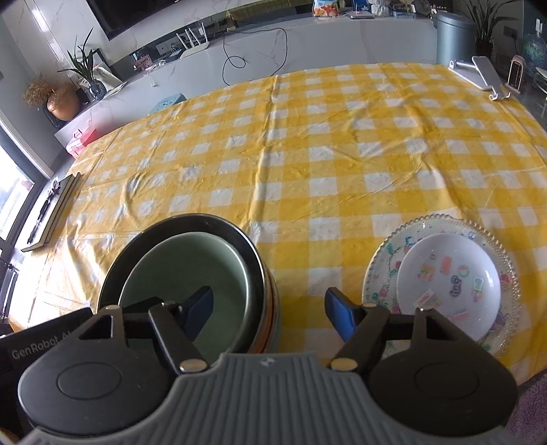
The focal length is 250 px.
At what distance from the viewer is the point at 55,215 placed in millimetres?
442

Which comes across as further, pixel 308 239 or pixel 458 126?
pixel 458 126

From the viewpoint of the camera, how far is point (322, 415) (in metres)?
0.040

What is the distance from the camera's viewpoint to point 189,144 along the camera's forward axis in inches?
16.31

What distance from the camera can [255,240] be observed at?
268 mm

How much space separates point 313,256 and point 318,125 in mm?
210

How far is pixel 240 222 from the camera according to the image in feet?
0.944

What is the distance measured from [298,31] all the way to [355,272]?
1472 mm

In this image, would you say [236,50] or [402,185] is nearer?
[402,185]

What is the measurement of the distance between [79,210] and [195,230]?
17.30 inches

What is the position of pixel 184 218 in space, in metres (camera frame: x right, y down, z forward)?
(-0.060, -0.008, 0.173)

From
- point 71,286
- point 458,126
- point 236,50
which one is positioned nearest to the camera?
point 458,126

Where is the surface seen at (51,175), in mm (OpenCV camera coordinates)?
(-2172, -550, 1824)

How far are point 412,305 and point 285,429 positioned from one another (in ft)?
0.579

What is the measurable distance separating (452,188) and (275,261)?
21.6 centimetres

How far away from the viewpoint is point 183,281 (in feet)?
0.536

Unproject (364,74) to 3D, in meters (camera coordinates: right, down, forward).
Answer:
(0.186, -0.304, 0.409)

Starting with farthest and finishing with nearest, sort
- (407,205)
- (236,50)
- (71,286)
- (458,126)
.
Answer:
1. (236,50)
2. (71,286)
3. (458,126)
4. (407,205)

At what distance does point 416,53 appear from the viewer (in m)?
1.095

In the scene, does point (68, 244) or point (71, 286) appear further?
point (68, 244)

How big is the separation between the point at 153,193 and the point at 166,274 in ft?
0.822

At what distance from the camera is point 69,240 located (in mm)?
380

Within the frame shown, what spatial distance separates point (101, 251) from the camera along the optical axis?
1.092ft
